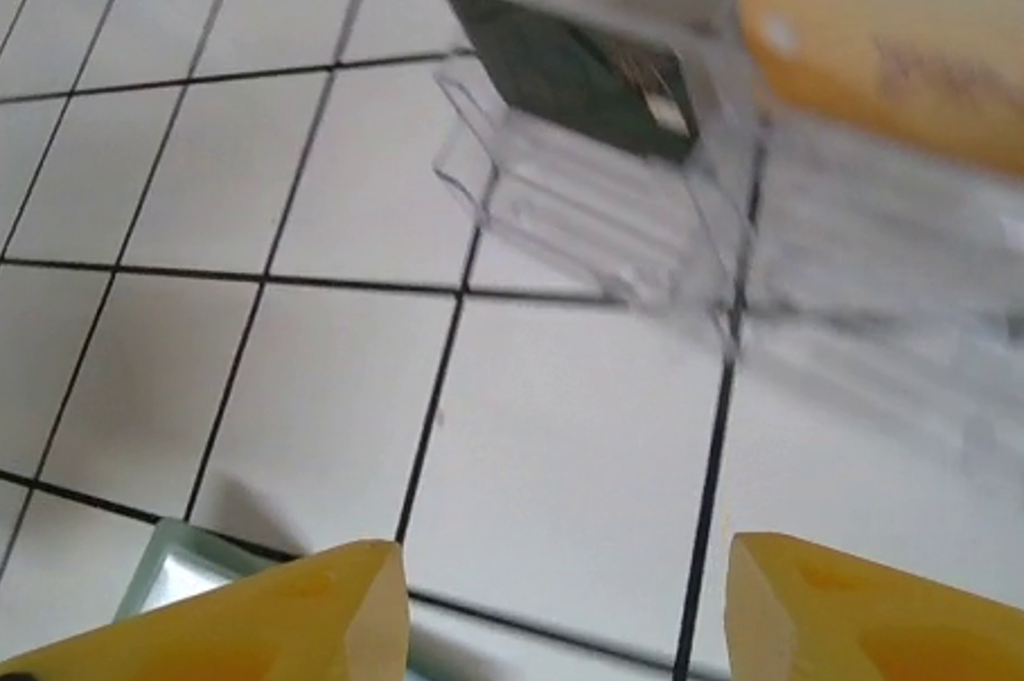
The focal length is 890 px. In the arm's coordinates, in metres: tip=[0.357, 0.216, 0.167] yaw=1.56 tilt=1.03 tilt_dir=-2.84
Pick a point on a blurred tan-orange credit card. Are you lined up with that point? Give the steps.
Blurred tan-orange credit card: pixel (955, 43)
Going straight down, the gripper lands at: (861, 659)
Gap right in the picture ≈ 0.052 m
Gap up in the picture ≈ 0.104 m
Picture right, in the arm's axes = (cos(yaw), sin(yaw)) = (cos(1.56), sin(1.56)) = (0.011, 1.000)
Picture up, in the arm's axes = (-sin(yaw), cos(yaw)) = (-1.000, 0.011)
Move = gap right · picture right + gap up · picture up = 0.052 · (0.011, 1.000) + 0.104 · (-1.000, 0.011) = (-0.103, 0.053) m
Target = tip + move = (0.357, 0.216) + (-0.103, 0.053) = (0.254, 0.269) m
Length of the move = √((-0.103)² + 0.053²) = 0.116 m
Lined up (within 0.02 m)? 0.116 ≥ 0.02, so no
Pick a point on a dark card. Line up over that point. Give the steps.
Dark card: pixel (583, 66)
Going straight down, the gripper lands at: (861, 659)
Gap right in the picture ≈ -0.037 m
Gap up in the picture ≈ 0.147 m
Picture right, in the arm's axes = (cos(yaw), sin(yaw)) = (cos(1.56), sin(1.56)) = (0.011, 1.000)
Picture up, in the arm's axes = (-sin(yaw), cos(yaw)) = (-1.000, 0.011)
Move = gap right · picture right + gap up · picture up = -0.037 · (0.011, 1.000) + 0.147 · (-1.000, 0.011) = (-0.147, -0.035) m
Target = tip + move = (0.357, 0.216) + (-0.147, -0.035) = (0.210, 0.181) m
Length of the move = √((-0.147)² + (-0.035)²) = 0.151 m
Already lined up (within 0.02 m)? 0.151 ≥ 0.02, so no
